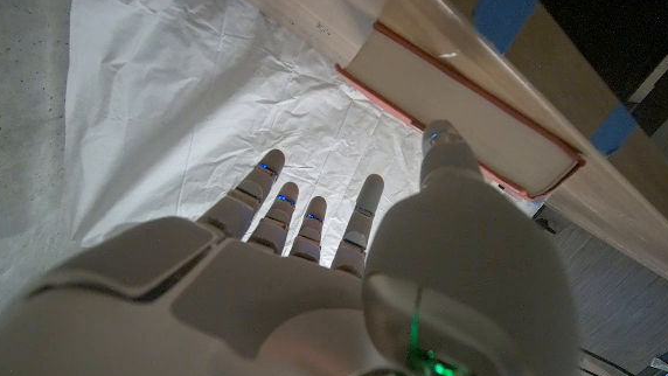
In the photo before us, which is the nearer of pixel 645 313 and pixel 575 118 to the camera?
pixel 575 118

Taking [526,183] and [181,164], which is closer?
[526,183]

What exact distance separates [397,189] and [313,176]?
1.086 ft

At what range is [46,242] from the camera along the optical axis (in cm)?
93.5

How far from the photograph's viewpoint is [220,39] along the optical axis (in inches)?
28.61

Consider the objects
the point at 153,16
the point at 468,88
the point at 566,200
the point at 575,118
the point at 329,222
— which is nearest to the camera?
the point at 575,118

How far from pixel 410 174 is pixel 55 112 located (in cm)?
107.8

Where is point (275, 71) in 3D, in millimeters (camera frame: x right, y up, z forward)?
(-168, 308, 757)

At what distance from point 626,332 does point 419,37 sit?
2246 millimetres

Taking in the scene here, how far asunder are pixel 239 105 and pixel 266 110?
3.01 inches

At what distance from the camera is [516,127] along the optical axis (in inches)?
6.42

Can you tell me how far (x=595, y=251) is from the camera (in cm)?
164.5

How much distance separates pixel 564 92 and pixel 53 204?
1.290m

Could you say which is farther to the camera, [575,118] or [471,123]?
[471,123]

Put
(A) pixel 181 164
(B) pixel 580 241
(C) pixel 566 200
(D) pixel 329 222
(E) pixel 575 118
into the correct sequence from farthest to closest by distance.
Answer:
(B) pixel 580 241 → (D) pixel 329 222 → (A) pixel 181 164 → (C) pixel 566 200 → (E) pixel 575 118

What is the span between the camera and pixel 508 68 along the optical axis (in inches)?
4.58

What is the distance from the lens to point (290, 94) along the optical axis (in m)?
0.789

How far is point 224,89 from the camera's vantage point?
0.767m

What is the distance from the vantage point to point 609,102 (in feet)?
0.428

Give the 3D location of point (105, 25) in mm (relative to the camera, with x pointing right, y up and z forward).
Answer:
(-532, 351, 631)

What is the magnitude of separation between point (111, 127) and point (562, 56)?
985 mm

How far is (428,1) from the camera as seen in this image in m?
0.106

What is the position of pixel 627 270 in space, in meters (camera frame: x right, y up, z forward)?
(1.777, -0.461, 1.501)
